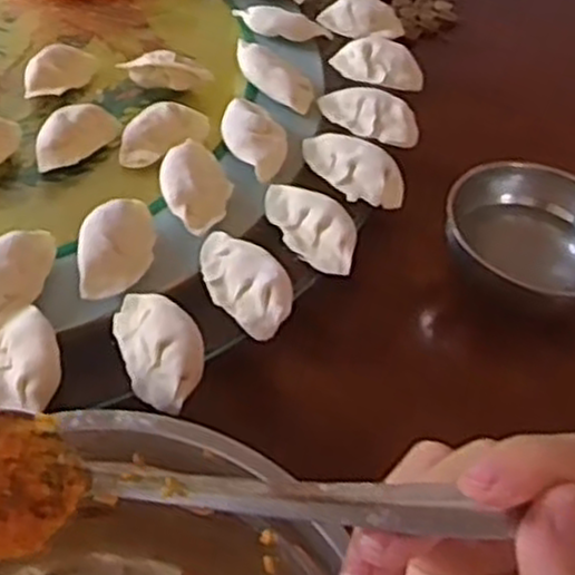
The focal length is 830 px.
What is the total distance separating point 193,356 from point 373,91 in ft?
0.840

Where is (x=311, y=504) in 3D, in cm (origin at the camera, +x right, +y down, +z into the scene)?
(0.5, 5.6, 22.8)

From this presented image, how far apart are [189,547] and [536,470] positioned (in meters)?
0.239

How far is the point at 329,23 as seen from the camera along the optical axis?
658 millimetres

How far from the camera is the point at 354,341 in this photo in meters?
0.556

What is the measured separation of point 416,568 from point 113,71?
0.440 meters

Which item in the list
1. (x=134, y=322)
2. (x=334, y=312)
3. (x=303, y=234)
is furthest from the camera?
(x=334, y=312)

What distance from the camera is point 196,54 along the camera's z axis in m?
0.626

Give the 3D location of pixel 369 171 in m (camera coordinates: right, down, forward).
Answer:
(0.052, -0.075, 0.535)

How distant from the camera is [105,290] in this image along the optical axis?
17.97 inches

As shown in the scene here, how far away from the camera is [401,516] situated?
227 mm

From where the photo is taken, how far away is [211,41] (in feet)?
2.088

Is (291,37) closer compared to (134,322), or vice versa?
(134,322)

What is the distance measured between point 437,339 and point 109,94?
28.4cm

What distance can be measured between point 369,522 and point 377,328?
0.337 m

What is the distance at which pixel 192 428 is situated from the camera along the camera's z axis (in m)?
0.389

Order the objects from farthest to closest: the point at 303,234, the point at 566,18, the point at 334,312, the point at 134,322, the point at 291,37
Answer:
the point at 566,18 > the point at 291,37 > the point at 334,312 > the point at 303,234 > the point at 134,322

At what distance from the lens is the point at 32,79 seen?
21.82 inches

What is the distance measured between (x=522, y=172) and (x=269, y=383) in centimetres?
20.6

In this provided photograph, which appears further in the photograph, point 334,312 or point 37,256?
point 334,312

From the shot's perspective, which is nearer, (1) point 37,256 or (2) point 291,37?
(1) point 37,256

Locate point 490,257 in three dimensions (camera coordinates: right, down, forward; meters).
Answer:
(0.127, -0.021, 0.546)

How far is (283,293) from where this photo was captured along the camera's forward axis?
461 millimetres
